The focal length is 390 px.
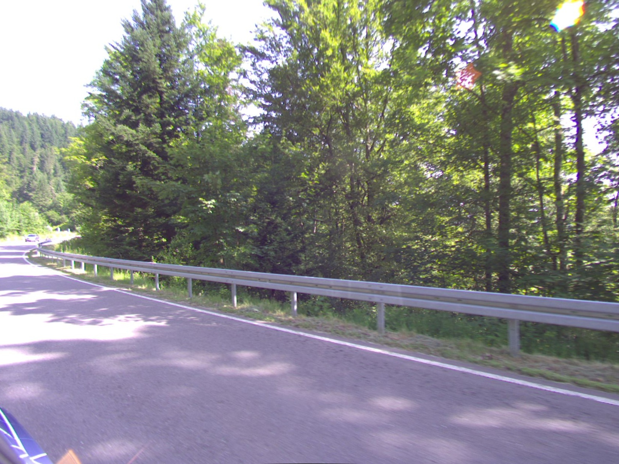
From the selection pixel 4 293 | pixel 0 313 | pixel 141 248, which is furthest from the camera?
pixel 141 248

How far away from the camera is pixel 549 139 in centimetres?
1142

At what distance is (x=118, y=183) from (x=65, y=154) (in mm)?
12637

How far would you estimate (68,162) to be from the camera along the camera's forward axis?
1225 inches

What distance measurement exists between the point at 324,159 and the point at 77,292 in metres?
13.1

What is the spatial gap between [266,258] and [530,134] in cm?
852

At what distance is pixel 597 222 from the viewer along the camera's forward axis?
8.35 m

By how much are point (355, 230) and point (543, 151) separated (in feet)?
39.6

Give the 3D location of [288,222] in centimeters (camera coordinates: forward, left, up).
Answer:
(1471, 80, 34)

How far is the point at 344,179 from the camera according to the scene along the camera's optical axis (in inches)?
757

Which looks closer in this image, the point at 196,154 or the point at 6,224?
the point at 196,154

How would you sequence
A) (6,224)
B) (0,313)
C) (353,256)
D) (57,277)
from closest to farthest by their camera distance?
(0,313) → (57,277) → (353,256) → (6,224)

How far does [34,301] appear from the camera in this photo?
31.1ft

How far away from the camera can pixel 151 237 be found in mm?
22909

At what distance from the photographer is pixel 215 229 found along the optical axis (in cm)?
1484

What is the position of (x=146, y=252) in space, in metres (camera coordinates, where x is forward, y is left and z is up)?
(22.95, 9.68, -1.17)

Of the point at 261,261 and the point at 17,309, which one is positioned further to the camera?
the point at 261,261

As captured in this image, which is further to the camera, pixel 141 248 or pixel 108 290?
pixel 141 248

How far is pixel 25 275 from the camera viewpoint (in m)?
16.8

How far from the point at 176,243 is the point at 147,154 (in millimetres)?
5358

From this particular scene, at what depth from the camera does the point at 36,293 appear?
1100cm

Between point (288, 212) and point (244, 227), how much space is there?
160 inches

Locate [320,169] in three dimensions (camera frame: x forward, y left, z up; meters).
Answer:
(19.03, -0.54, 3.02)
